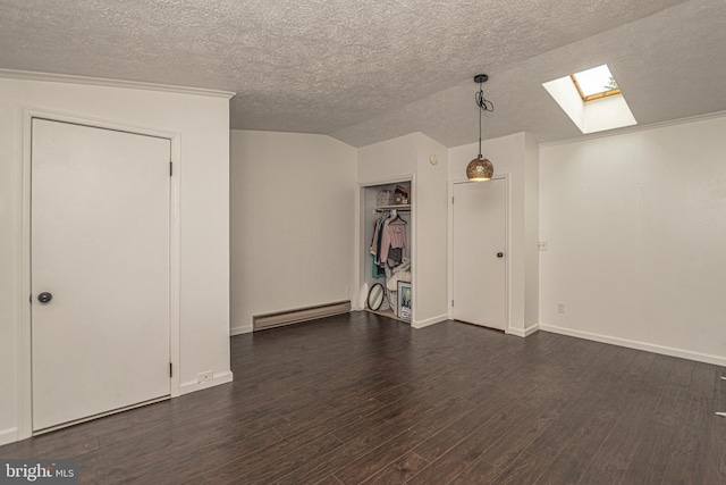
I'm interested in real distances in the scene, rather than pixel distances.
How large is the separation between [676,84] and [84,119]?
4.75m

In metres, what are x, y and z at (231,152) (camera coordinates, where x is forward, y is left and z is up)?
(4.28, 1.68, 1.15)

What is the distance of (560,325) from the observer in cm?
439

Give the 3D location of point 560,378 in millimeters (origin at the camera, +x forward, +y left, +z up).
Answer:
(3041, -1808, -1243)

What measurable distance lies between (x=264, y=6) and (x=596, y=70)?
3.56 metres

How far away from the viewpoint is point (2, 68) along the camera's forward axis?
82.3 inches

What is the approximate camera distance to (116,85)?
97.2 inches

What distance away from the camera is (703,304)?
11.2 ft

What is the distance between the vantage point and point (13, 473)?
1856 millimetres

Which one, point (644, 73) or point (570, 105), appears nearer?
point (644, 73)

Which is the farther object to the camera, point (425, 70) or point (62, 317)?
point (425, 70)

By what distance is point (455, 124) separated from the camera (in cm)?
417

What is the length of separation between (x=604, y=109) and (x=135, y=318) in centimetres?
519

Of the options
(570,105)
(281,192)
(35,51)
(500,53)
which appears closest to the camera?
(35,51)

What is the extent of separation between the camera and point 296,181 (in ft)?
15.9

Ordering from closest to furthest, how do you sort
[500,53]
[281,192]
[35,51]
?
[35,51]
[500,53]
[281,192]

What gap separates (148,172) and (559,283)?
4.77 meters

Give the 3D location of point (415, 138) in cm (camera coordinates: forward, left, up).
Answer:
(451, -71, 141)

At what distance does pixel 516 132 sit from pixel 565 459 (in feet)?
11.7

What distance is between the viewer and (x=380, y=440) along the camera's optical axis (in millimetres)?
2156

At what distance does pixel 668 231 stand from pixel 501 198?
1746 millimetres

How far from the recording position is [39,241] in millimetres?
2219

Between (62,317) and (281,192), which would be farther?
(281,192)
